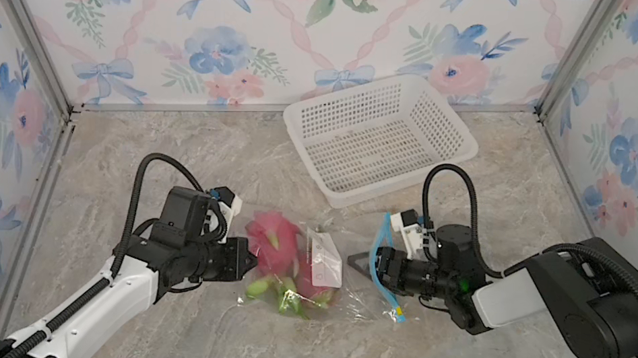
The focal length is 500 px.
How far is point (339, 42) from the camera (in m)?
1.125
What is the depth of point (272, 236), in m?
0.877
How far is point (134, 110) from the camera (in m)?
1.226
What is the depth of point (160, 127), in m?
1.185
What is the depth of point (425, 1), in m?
1.044
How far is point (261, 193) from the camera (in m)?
1.070
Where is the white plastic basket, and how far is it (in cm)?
(370, 142), 115.6 cm
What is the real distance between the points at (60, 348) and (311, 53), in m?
0.850
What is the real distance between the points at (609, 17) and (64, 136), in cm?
122.5
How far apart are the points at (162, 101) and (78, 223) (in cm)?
37.5
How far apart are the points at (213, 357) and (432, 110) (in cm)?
69.0
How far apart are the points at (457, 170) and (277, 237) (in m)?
0.321
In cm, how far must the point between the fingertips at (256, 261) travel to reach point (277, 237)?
5.9
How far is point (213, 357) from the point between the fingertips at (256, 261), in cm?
18.0
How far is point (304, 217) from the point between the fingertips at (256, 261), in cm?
21.0
